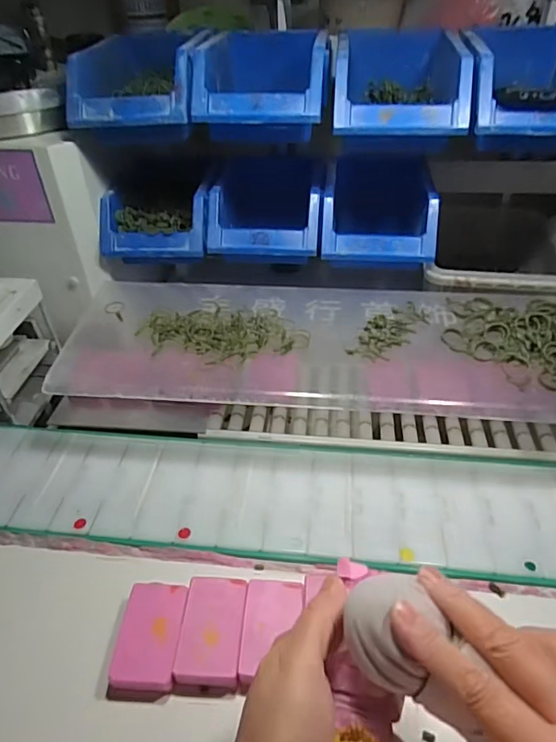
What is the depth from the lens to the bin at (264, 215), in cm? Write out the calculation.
Edges: (207, 208), (320, 208)
Real span across the line of sight ~ 14.0 cm
Span in pixels = 320 - 207 = 113 px
Focal length ~ 490 px
Depth = focal length * real span / span in pixels = 490 * 14.0 / 113 = 60.7 cm
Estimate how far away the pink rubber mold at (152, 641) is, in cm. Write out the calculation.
Edges: (158, 583), (139, 700)
Real span across the line of sight ~ 8.6 cm
Span in pixels = sqrt((158 - 139)**2 + (700 - 583)**2) = 119 px
Depth = focal length * real span / span in pixels = 490 * 8.6 / 119 = 35.4 cm
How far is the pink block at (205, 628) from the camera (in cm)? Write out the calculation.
Edges: (215, 577), (204, 688)
Real span across the line of sight ~ 8.2 cm
Span in pixels = sqrt((215 - 204)**2 + (688 - 577)**2) = 112 px
Depth = focal length * real span / span in pixels = 490 * 8.2 / 112 = 35.9 cm
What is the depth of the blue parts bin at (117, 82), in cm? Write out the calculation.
Edges: (65, 86), (190, 86)
Real span across the line of sight ~ 13.3 cm
Span in pixels = 190 - 65 = 125 px
Depth = focal length * real span / span in pixels = 490 * 13.3 / 125 = 52.1 cm
